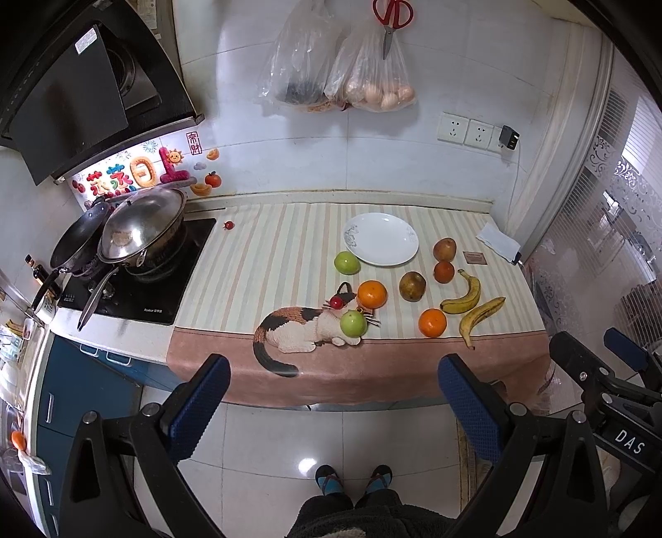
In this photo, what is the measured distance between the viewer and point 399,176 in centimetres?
73.4

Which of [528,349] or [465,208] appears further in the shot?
[465,208]

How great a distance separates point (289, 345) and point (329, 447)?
81.7cm

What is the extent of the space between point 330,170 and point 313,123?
0.540 feet

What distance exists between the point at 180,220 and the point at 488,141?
931 mm

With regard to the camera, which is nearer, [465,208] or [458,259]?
[458,259]

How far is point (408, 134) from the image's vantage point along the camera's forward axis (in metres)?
0.615

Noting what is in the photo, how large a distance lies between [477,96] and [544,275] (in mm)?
621

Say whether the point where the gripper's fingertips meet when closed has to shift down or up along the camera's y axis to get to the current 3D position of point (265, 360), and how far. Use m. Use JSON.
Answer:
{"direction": "down", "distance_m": 0.130}

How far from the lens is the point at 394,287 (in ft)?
1.989

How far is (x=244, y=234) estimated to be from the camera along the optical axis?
72.5cm

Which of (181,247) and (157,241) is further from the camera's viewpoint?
(181,247)

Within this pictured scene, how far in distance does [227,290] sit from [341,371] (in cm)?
34.2

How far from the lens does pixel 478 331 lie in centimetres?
52.4

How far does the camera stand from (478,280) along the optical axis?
58.6cm

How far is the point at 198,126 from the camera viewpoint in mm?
572

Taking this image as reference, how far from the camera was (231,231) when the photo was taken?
2.413 feet

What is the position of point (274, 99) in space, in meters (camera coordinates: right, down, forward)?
(-0.123, -0.388, 0.433)

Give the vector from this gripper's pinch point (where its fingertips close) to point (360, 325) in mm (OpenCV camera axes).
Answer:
(57, 56, 370)

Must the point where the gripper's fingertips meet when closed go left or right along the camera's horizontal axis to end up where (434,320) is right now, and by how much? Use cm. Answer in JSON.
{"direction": "right", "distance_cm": 21.5}

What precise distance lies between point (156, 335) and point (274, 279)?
34.8cm

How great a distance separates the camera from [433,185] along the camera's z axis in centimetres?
75.4

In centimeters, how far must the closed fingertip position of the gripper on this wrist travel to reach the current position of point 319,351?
39.5

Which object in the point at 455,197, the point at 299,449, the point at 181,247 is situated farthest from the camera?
the point at 299,449

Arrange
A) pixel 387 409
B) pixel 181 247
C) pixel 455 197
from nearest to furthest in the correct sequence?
pixel 181 247, pixel 455 197, pixel 387 409

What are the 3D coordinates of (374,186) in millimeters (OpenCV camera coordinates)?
(134, -303, 771)

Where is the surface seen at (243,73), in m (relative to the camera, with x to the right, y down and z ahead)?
(-0.229, -0.531, 0.459)
